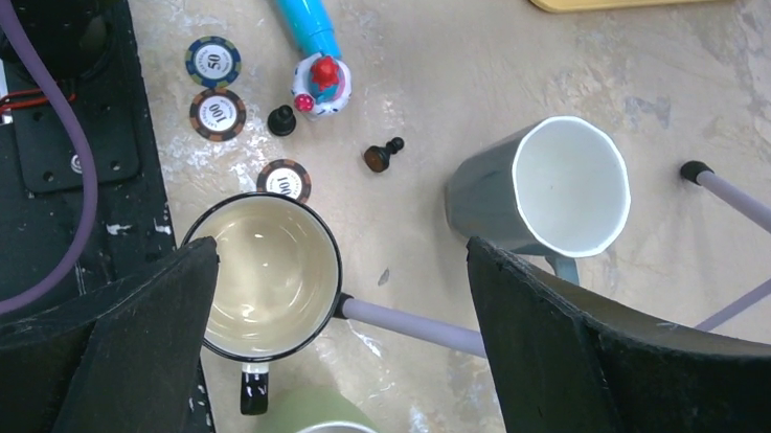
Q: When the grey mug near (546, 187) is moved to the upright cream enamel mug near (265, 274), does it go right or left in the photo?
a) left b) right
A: a
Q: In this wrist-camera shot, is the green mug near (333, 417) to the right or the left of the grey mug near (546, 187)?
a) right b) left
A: b
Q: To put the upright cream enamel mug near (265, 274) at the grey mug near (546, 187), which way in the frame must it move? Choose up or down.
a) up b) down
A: a
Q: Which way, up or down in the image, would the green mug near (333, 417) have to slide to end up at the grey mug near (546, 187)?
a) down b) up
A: b
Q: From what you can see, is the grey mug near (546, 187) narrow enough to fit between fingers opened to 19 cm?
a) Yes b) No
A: a
